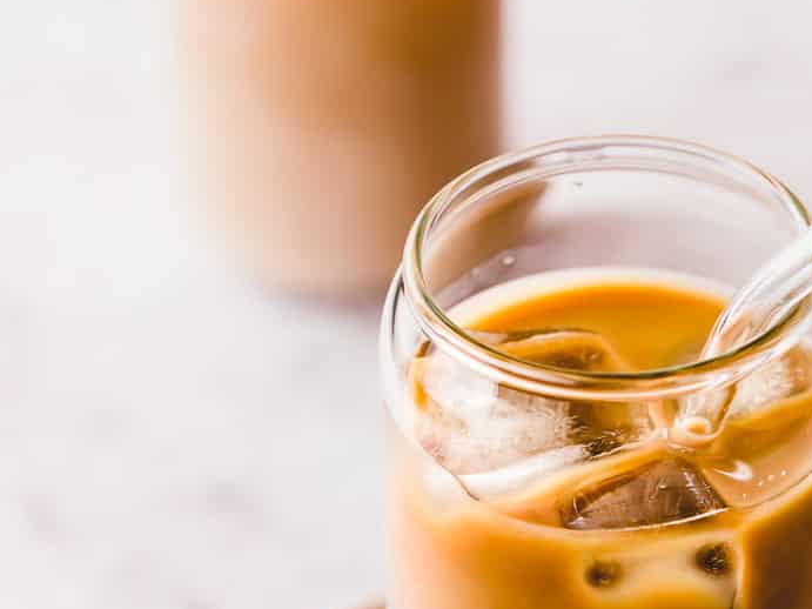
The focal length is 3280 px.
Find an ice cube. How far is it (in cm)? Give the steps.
Position in the image: (518, 415)
Edges: (415, 415), (646, 410)
Span in pixels = √((646 - 415)² + (415 - 410)²) = 231 px
Real span ≈ 3.5 cm
Depth = focal length × real span / span in pixels = 3280 × 3.5 / 231 = 49.7 cm
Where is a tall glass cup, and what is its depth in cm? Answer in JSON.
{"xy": [611, 595], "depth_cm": 48.3}
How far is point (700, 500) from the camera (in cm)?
48.4
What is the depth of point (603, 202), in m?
0.532
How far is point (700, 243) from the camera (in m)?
0.532
